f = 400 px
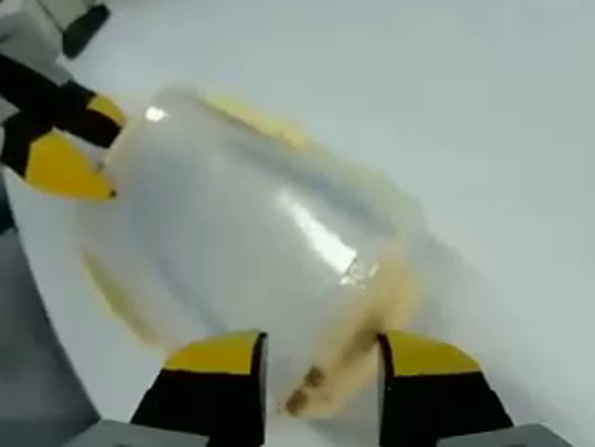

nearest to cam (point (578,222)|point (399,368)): point (399,368)
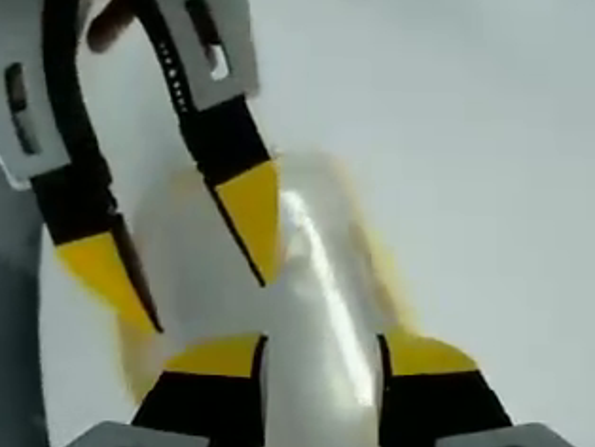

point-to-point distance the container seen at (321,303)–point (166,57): 16.4 cm
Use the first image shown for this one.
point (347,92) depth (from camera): 25.2 cm
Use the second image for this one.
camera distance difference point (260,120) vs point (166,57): 19.8 cm
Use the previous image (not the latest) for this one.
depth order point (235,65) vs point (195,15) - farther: point (195,15)
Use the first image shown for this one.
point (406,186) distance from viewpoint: 21.2 cm
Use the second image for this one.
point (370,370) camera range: 20.9 cm
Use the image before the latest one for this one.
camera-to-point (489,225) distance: 18.5 cm
